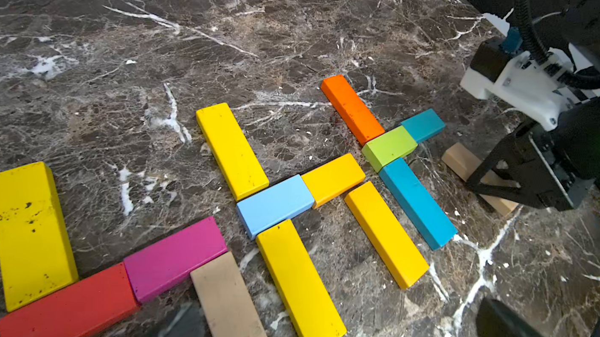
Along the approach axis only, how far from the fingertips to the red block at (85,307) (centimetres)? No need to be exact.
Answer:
5 centimetres.
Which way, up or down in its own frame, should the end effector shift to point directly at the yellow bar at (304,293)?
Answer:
Down.
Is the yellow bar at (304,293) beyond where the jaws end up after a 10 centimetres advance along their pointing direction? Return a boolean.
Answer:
False
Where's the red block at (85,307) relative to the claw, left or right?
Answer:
Left.
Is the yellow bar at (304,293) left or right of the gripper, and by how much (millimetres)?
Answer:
Left by 23 millimetres.
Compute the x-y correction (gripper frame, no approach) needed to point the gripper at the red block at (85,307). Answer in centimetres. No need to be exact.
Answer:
Left by 15 centimetres, down by 7 centimetres.
